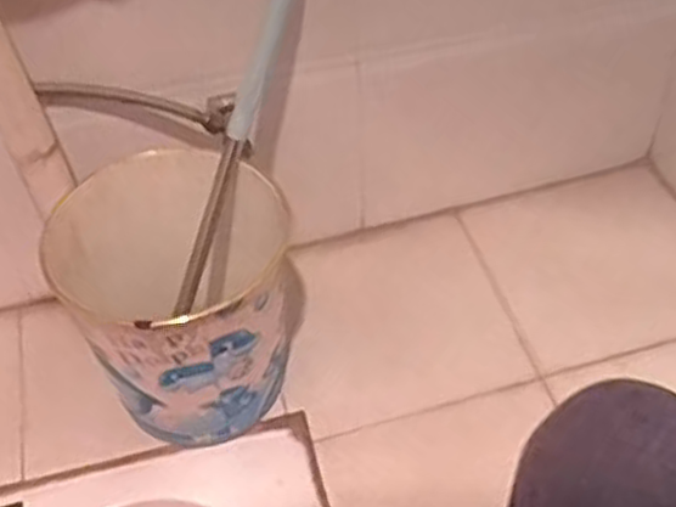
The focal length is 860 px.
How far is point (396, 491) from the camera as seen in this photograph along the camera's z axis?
95.3 cm

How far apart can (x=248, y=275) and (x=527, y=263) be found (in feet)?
1.280

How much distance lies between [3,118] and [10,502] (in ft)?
1.421

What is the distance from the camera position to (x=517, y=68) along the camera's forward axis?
117.4cm

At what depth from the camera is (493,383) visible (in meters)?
1.087

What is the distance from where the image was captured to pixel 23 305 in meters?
1.147

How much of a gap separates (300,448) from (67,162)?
42.9 cm

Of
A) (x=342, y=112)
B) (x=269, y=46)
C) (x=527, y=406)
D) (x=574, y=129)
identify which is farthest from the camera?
(x=574, y=129)

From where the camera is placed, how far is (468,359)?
3.623ft

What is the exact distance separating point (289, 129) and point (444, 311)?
0.317 metres

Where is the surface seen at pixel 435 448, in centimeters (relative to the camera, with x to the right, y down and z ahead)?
(11.3, 22.4, 99.2)

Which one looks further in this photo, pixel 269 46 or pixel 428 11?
pixel 428 11

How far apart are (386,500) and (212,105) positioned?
49.2 cm

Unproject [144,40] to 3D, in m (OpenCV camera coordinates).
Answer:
(-0.210, -0.231, 0.942)

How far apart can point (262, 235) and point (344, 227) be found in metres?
0.227

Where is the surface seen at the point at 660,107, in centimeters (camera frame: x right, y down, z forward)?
(42.8, -19.4, 113.4)

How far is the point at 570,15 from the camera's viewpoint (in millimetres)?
1061

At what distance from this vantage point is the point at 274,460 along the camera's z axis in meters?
1.008

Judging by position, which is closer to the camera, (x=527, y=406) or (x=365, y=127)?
(x=527, y=406)

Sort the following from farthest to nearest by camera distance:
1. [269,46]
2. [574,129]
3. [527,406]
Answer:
[574,129]
[527,406]
[269,46]

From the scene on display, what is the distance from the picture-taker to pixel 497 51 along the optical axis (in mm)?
1156

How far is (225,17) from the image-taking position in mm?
937

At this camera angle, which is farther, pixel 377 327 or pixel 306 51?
pixel 377 327
